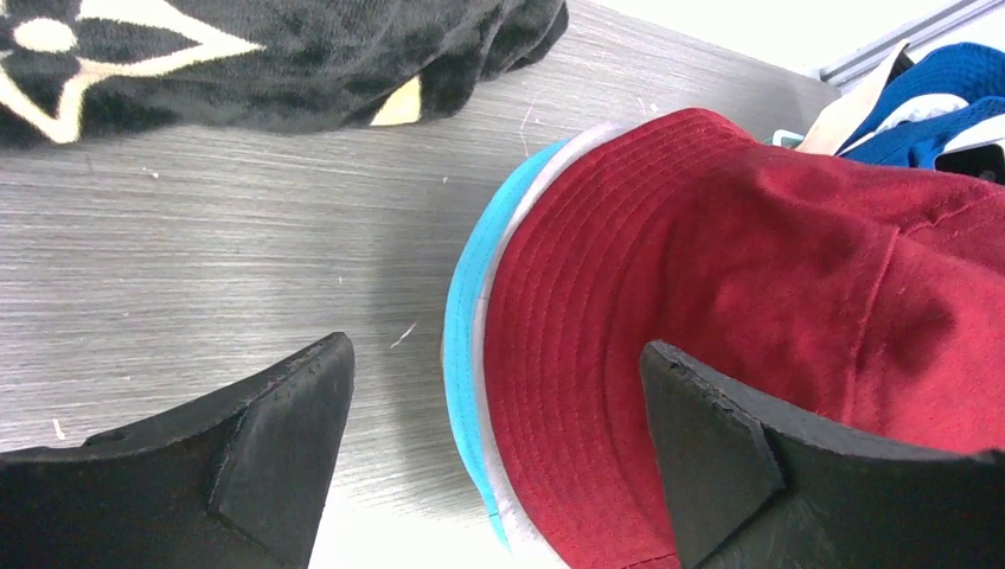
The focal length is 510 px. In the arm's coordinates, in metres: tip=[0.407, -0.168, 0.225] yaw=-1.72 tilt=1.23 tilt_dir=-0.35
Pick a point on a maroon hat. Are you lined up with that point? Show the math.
Maroon hat: pixel (804, 266)
Going straight down, the gripper lands at: (340, 402)
Gap right in the picture ≈ 0.100 m
Gap up in the picture ≈ 0.031 m
Picture right, in the arm's axes = (cos(yaw), sin(yaw)) = (cos(-1.72), sin(-1.72)) = (-0.149, -0.989)
Picture up, in the arm's axes = (-sin(yaw), cos(yaw)) = (0.989, -0.149)
Move = gap right · picture right + gap up · picture up = 0.100 · (-0.149, -0.989) + 0.031 · (0.989, -0.149) = (0.016, -0.104) m
Goal = tip + move = (0.407, -0.168) + (0.016, -0.104) = (0.423, -0.272) m
Distance to move = √(0.016² + (-0.104)²) = 0.105 m
Lined up (within 0.02 m)? 0.105 ≥ 0.02, so no
